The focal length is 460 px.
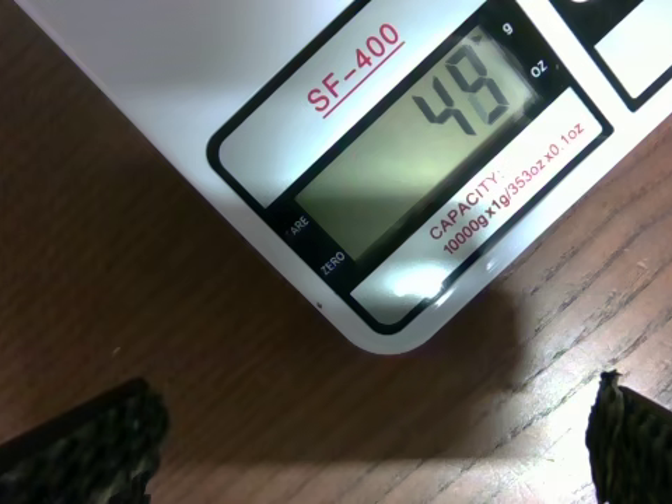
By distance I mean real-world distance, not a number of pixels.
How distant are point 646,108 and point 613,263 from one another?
1.55 inches

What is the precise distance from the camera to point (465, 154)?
9.4 centimetres

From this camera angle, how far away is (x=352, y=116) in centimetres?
9.3

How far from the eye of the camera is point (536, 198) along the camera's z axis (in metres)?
0.10

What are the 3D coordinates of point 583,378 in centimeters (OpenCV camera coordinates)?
(6.5, 3.3, 11.3)

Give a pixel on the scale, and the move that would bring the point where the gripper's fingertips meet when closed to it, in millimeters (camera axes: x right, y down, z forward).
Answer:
[142,70], offset (-46, -69, -4)

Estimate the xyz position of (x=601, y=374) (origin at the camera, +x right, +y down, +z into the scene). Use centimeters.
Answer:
(7.0, 3.2, 11.3)

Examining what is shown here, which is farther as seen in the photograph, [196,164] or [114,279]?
[114,279]

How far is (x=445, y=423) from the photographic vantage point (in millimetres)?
116

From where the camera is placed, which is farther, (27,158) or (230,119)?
(27,158)

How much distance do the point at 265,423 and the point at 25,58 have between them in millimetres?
108

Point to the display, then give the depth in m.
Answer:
(420,156), 0.094 m

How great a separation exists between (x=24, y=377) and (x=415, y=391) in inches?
3.92

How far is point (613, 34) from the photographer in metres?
0.09

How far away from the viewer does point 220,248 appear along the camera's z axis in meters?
0.12

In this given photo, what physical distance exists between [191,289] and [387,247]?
0.05m

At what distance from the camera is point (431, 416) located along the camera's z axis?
0.12 meters

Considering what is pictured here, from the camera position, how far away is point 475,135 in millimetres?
93

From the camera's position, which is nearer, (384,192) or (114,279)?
(384,192)
